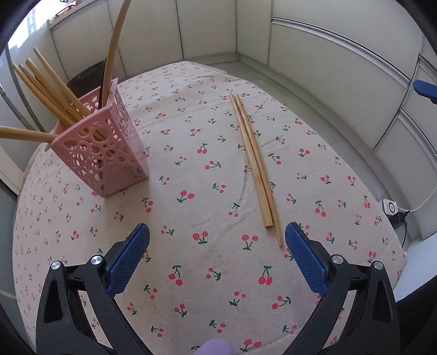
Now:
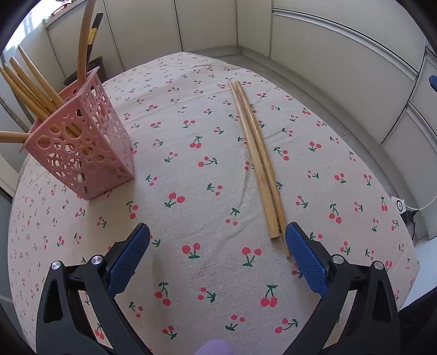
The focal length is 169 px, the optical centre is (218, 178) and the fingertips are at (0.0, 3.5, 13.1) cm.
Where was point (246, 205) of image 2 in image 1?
[245, 201]
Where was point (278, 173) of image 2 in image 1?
[272, 175]
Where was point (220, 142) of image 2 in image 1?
[223, 149]
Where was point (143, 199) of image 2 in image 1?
[158, 196]
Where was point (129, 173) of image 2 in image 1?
[145, 174]
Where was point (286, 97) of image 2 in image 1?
[280, 109]
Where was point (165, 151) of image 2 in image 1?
[175, 156]
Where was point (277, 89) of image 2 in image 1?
[273, 101]
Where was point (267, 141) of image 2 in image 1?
[263, 148]
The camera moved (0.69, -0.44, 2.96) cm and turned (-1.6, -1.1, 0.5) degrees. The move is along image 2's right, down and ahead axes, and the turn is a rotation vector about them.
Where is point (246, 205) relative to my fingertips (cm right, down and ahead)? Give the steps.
In image 1: (245, 201)
Lens distortion: small
Without the rotation = (245, 201) rotated by (1.6, 1.1, -0.5) degrees = (248, 196)
Shift in y = 196 - 205 = -9 px, too small to triangulate
Depth ≈ 13.0 cm
Right of the camera = (x - centre x) · depth / focal length = (246 - 218) · 13.0 / 169 = 2.2 cm
Down from the camera = (y - centre y) · depth / focal length = (205 - 178) · 13.0 / 169 = 2.1 cm
Offset = (right, down, depth) - fingertips = (2.2, 2.1, 13.0) - (0.0, 3.5, 13.1) = (2.2, -1.4, -0.1) cm
Would the fingertips close on that exact spot? maybe
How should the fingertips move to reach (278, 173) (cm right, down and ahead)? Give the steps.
In image 1: (272, 175)
Lens distortion: small
Without the rotation = (272, 175) rotated by (1.6, 1.1, -0.5) degrees = (276, 170)
Shift in y = 170 - 173 = -3 px, too small to triangulate
Depth ≈ 14.4 cm
Right of the camera ≈ 5.4 cm
Down from the camera ≈ -0.4 cm
Offset = (right, down, depth) - fingertips = (5.4, -0.4, 14.4) - (0.0, 3.5, 13.1) = (5.4, -3.9, 1.3) cm
Would the fingertips close on that exact spot? no
